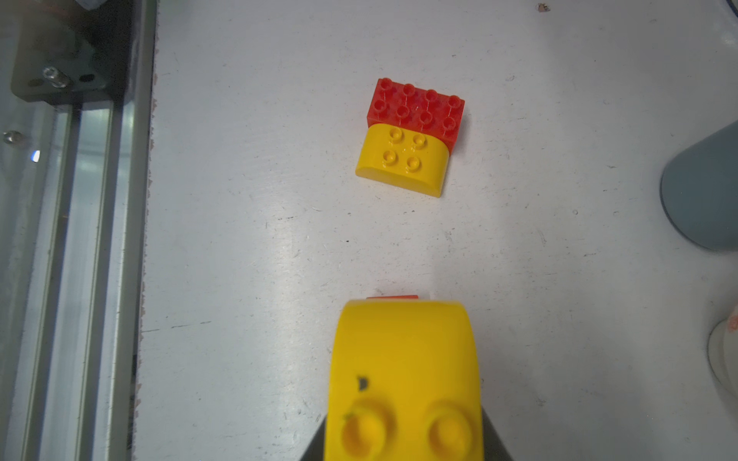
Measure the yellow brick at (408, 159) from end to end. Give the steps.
Actual size: about 5.8 cm
Opposite edges: (363, 147), (445, 169)
Size in the image = sqrt((445 - 363)^2 + (169 - 147)^2) = 85 px
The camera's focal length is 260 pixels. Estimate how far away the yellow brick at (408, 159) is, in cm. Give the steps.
Distance from the camera = focal length * actual size / size in the image = 260 * 5.8 / 85 = 17.7 cm
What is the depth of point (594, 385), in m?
0.161
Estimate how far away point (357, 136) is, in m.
0.196
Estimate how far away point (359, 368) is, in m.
0.068
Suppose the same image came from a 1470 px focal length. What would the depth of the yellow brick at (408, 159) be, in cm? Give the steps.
Distance from the camera = focal length * actual size / size in the image = 1470 * 5.8 / 85 = 100.3 cm
